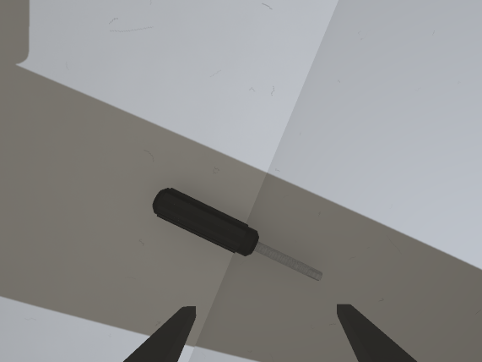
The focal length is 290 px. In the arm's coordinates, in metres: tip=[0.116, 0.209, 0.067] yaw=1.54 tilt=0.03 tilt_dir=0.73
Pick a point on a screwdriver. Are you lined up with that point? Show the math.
Screwdriver: at (219, 228)
Spot straight below the gripper: (263, 264)
Offset right in the image ≈ -0.027 m
Offset up in the image ≈ 0.031 m
Image right, in the arm's axes = (cos(yaw), sin(yaw)) = (cos(1.54), sin(1.54)) = (0.031, 1.000)
Image up, in the arm's axes = (-sin(yaw), cos(yaw)) = (-1.000, 0.031)
Move = offset right × image right + offset up × image up = -0.027 × (0.031, 1.000) + 0.031 × (-1.000, 0.031) = (-0.032, -0.026) m
New position = tip + move = (0.116, 0.209) + (-0.032, -0.026) = (0.084, 0.183) m
Length of the move = √((-0.032)² + (-0.026)²) = 0.041 m
Lined up (within 0.02 m)? 0.041 ≥ 0.02, so no
